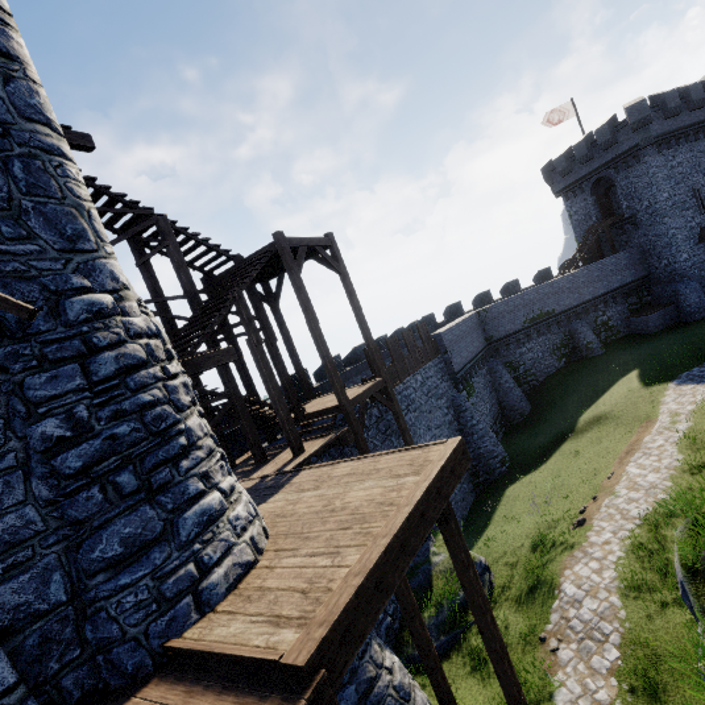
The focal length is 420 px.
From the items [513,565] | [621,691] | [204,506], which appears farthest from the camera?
[513,565]

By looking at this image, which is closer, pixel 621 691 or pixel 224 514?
pixel 224 514

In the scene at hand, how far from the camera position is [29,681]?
4.59m

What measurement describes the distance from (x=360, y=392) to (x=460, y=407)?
10794mm

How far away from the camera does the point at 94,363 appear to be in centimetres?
584

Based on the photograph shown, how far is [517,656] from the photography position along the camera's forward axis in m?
9.69

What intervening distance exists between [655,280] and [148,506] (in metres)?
41.0

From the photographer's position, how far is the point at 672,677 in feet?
25.0

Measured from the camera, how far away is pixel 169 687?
462 centimetres

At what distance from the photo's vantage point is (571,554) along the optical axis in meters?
12.0

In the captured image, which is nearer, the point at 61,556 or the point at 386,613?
the point at 61,556

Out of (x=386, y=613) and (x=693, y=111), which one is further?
(x=693, y=111)

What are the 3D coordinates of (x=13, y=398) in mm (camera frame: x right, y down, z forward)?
(-3939, 546, 5201)

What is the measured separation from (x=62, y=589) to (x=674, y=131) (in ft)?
141

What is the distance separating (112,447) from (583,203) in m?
43.8

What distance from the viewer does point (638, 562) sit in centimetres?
995

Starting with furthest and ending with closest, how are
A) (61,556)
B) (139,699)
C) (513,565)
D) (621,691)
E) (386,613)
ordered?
1. (513,565)
2. (386,613)
3. (621,691)
4. (61,556)
5. (139,699)

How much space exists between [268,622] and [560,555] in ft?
36.1

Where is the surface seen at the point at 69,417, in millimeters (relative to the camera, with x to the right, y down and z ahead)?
(-3491, 807, 5465)

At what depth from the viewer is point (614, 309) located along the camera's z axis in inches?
1343

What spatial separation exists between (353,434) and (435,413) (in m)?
8.94

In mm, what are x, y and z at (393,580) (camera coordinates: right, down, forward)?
(522, 2843, 5185)

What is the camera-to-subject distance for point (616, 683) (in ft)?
26.9
